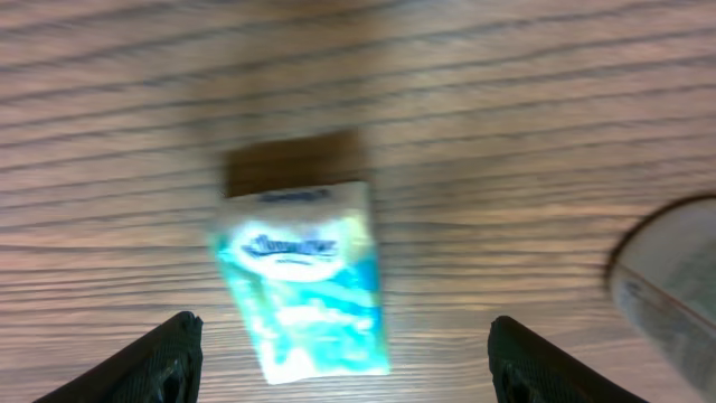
Operator: Is point (570,363) nearer the camera than point (530,37) is?
Robot: yep
Operator: Of point (46,25) and point (196,306), which lies nearer to the camera?
Robot: It's point (46,25).
Operator: How far does the camera sit from point (344,194)? Measure in inches.
Robot: 4.5 inches.
